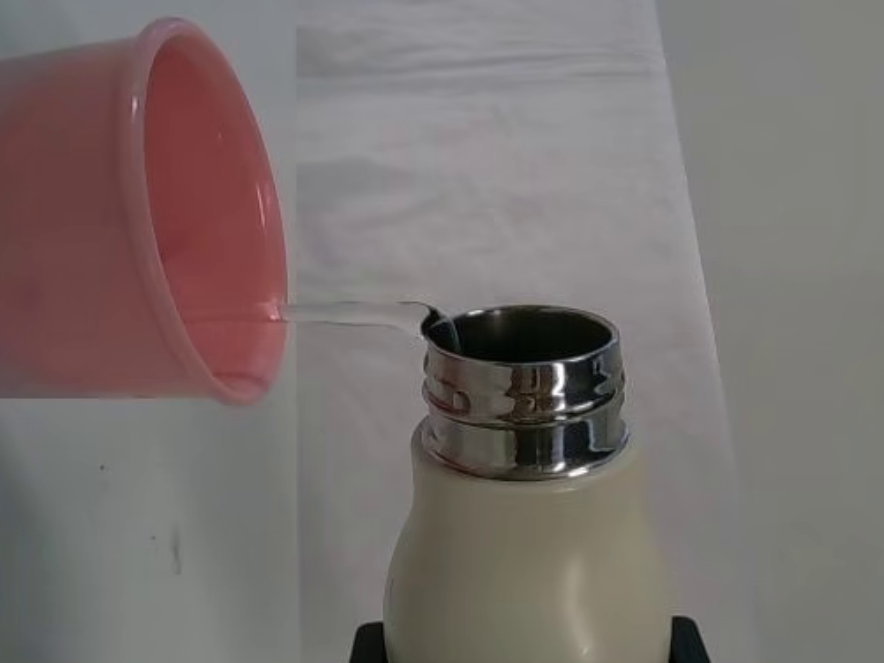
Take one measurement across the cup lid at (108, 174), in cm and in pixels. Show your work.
Physical size ≈ 5.6 cm
Edges: (108, 43), (108, 395)
Size in the image = 395 − 43 = 352 px
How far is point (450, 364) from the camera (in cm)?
13.6
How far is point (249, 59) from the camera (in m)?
0.415
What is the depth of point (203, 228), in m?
0.153
